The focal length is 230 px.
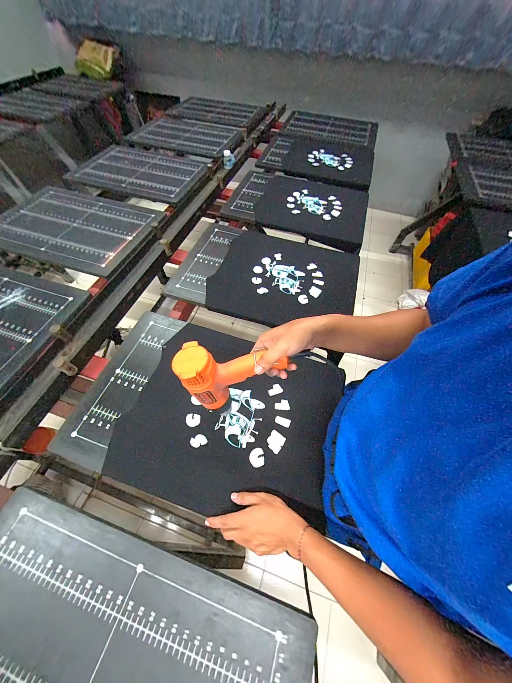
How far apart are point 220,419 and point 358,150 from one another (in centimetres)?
206.6

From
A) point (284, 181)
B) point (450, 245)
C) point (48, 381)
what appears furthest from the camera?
point (450, 245)

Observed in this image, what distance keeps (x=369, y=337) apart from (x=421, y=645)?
0.360m

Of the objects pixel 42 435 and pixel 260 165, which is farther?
pixel 260 165

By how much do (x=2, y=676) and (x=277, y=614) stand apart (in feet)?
1.357

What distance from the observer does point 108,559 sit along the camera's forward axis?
1.310ft

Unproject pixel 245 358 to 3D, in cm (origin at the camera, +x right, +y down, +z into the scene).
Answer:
(-1.7, 3.0, 38.6)

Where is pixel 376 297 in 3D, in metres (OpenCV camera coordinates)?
(1.169, -0.427, 2.204)

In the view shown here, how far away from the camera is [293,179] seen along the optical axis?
1.164 meters

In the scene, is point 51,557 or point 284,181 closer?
point 51,557

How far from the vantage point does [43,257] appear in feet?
2.635

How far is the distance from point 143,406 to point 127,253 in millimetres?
570

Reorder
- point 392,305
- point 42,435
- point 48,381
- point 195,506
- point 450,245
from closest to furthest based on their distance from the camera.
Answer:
1. point 195,506
2. point 42,435
3. point 48,381
4. point 450,245
5. point 392,305

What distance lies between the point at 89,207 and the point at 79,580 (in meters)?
1.202

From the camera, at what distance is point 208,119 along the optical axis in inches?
61.16

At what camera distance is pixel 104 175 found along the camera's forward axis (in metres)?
1.099

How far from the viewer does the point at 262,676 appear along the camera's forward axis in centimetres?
34.0

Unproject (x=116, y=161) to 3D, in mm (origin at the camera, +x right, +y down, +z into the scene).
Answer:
(-719, -929, 1174)

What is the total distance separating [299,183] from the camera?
119.1 centimetres

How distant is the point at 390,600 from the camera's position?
0.280 m

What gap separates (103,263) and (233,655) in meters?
1.004

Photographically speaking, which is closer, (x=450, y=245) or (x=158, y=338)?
(x=158, y=338)

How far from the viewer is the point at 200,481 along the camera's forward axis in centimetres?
46.6
